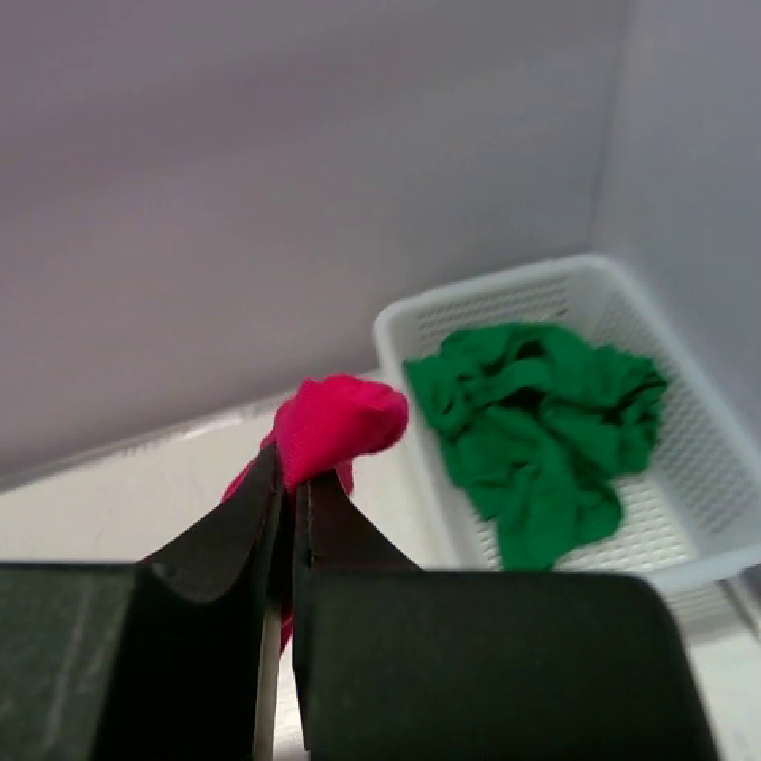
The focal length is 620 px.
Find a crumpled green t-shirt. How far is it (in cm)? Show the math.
Position in the image: (538, 419)
Endpoints: (503, 324), (613, 533)
Span in pixels = sqrt((613 - 503)**2 + (533 - 324)**2) = 236 px
Real span ~ 23.3 cm
Distance from the camera = focal length * real span / span in pixels = 620 * 23.3 / 236 = 61.2 cm
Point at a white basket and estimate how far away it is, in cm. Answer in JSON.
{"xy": [720, 508], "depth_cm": 52.1}
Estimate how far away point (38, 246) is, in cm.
55.6
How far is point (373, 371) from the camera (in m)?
0.764
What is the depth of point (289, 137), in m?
0.530
